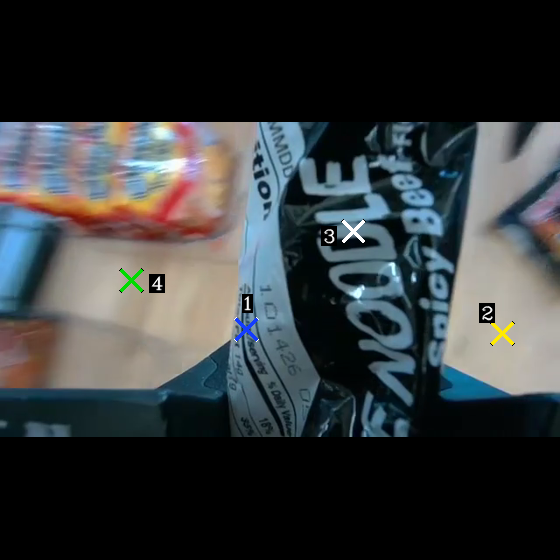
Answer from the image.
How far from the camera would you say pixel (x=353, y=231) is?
53 mm.
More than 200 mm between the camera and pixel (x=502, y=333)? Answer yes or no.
Yes.
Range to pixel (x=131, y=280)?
329 mm.
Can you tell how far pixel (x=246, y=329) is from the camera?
61 mm.
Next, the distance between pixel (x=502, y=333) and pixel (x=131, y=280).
405 mm.
